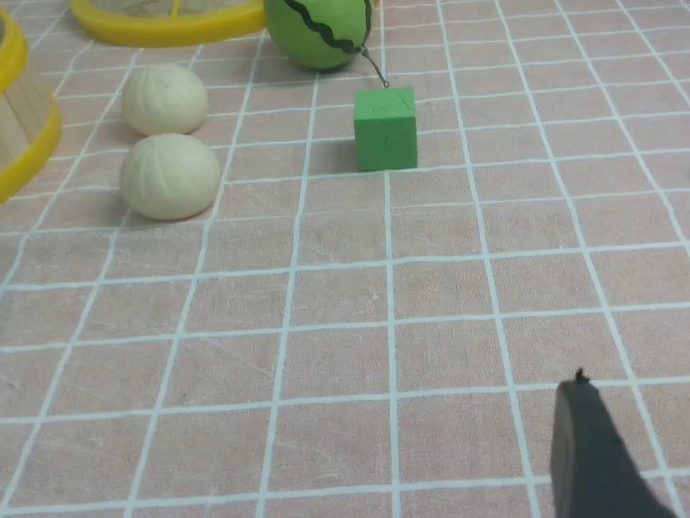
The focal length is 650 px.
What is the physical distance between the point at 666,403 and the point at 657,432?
0.048 ft

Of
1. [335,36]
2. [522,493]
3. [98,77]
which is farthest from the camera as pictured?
[98,77]

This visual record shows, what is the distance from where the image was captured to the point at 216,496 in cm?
24.4

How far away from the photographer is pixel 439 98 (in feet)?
1.454

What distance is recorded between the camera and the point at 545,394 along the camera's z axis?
0.839 feet

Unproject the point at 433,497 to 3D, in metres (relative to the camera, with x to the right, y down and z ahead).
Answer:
(0.032, 0.086, 0.231)

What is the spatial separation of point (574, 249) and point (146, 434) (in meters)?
0.213

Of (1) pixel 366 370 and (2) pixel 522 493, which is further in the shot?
(1) pixel 366 370

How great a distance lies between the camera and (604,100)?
41.6 cm

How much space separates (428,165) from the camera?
38.5 centimetres

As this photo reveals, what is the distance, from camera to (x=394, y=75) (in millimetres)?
476

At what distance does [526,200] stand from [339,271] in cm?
11.1

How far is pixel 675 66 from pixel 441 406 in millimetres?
325

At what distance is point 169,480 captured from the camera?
252mm

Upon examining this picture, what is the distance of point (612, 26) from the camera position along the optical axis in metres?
0.496

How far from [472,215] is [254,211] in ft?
0.398

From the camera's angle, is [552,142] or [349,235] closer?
[349,235]

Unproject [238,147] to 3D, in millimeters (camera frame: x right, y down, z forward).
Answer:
(-67, -71, 424)

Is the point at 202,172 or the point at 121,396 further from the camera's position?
the point at 202,172

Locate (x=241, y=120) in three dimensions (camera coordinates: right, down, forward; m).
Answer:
(-0.070, -0.094, 0.450)

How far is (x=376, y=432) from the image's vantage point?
0.254 metres

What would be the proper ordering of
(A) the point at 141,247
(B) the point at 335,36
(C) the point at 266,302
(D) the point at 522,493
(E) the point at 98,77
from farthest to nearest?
(E) the point at 98,77 > (B) the point at 335,36 > (A) the point at 141,247 > (C) the point at 266,302 > (D) the point at 522,493

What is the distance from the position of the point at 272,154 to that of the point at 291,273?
11.4cm
